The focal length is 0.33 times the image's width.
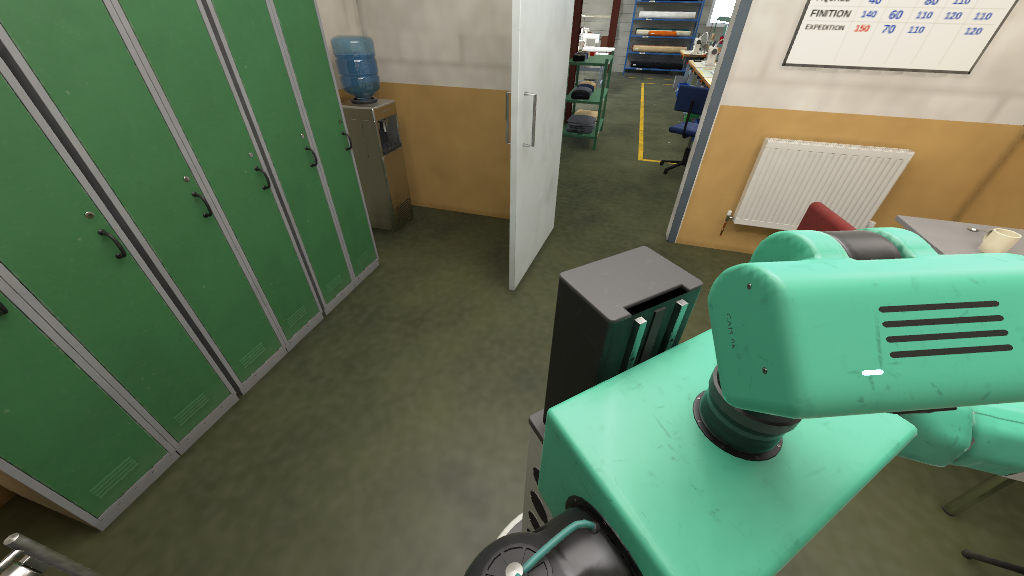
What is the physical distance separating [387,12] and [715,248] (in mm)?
3075

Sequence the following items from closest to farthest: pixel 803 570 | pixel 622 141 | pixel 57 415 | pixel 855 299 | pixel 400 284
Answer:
1. pixel 855 299
2. pixel 57 415
3. pixel 803 570
4. pixel 400 284
5. pixel 622 141

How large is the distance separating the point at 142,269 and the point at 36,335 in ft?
1.045

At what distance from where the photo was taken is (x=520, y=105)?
1.844 m

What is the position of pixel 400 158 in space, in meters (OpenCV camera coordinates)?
(-0.898, -1.043, 2.977)

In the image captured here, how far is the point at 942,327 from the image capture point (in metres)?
0.200

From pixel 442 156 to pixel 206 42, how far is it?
6.278 ft

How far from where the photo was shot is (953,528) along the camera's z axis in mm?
1399

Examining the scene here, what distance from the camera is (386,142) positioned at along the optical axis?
2932 mm

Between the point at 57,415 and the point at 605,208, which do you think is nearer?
the point at 57,415

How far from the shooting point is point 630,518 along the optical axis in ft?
0.983

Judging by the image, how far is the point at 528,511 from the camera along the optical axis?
824 millimetres

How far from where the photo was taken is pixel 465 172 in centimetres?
323.5

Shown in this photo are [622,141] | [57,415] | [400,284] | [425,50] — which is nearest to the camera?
[57,415]

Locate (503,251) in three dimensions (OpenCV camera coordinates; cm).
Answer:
(-6.7, -29.0, 293.5)

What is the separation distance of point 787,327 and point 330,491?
173.6cm

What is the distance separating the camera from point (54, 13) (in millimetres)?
1016

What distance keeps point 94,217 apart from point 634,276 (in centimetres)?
165.1

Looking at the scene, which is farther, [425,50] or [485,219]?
[485,219]

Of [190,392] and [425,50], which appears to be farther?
[425,50]

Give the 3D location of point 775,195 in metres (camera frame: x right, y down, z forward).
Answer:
(1.836, -0.645, 2.576)

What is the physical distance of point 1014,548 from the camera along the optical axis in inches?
53.14

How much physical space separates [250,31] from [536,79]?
4.248 ft
